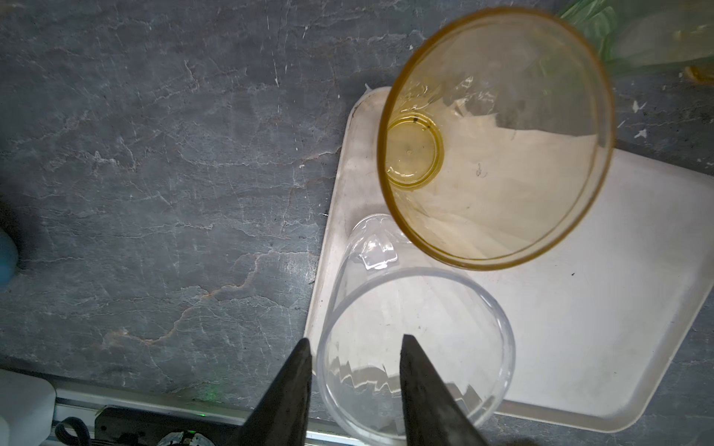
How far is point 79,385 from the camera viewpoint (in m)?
0.27

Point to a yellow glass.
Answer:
(494, 155)

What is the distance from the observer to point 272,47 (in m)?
0.21

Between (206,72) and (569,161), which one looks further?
(206,72)

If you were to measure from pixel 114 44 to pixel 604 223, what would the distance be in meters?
0.46

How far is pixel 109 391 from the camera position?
270 millimetres

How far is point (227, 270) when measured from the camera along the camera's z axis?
9.66 inches

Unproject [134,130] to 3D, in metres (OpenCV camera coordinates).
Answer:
(-0.193, -0.068, 0.217)

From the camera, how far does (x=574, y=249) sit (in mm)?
246

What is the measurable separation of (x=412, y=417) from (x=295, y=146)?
199mm

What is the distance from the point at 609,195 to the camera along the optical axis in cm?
23.6

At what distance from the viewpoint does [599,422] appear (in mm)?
288

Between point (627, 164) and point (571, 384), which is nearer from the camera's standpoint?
point (627, 164)

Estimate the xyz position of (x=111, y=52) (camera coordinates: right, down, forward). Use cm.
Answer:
(-20.2, -12.4, 20.5)

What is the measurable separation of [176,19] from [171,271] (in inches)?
8.17

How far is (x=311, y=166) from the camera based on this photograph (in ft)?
0.74

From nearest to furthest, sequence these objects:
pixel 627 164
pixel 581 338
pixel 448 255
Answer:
pixel 448 255, pixel 627 164, pixel 581 338

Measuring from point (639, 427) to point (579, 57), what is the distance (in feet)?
1.46

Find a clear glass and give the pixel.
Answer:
(498,317)
